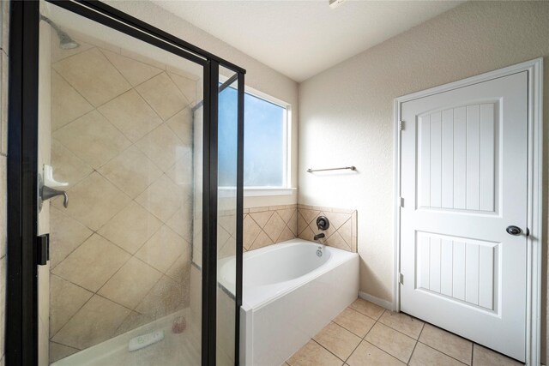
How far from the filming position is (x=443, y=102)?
5.24 feet

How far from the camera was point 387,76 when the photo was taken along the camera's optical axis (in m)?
1.90

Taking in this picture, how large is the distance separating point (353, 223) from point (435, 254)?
0.69 meters

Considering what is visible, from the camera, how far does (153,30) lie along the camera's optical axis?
2.99ft

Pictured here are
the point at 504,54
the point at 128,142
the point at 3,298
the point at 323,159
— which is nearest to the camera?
the point at 3,298

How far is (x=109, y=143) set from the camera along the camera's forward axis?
40.2 inches

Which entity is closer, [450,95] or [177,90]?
[177,90]

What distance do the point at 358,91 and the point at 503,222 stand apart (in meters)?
1.59

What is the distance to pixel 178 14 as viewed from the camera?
1.61 m

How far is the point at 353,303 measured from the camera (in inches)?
78.5

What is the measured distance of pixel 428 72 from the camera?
1679 mm

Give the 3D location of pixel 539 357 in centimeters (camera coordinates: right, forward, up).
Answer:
(164, 124, -108)

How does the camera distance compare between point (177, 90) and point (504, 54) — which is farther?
point (504, 54)

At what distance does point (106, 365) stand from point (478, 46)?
3019 millimetres

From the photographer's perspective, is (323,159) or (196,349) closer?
(196,349)

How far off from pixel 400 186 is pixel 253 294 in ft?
5.06

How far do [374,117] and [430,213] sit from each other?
3.29 feet

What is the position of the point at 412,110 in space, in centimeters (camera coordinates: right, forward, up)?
(121, 176, 64)

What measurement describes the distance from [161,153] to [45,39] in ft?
1.89

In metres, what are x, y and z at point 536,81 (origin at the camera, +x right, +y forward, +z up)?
(1.64, 1.25, 0.64)

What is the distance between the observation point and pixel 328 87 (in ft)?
7.73

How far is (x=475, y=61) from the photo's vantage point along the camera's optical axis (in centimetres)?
147

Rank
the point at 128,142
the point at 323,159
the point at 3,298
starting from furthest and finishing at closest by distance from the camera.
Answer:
the point at 323,159
the point at 128,142
the point at 3,298
